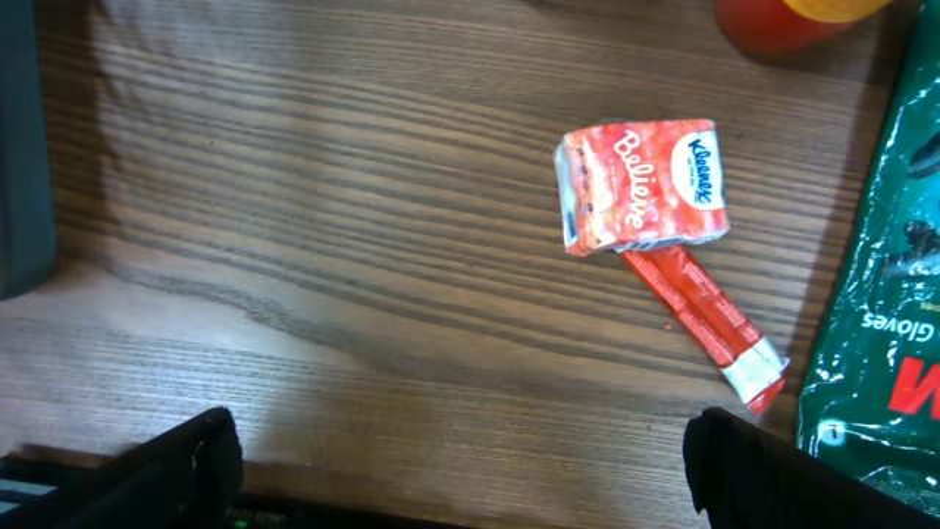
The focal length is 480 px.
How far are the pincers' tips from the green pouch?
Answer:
259 millimeters
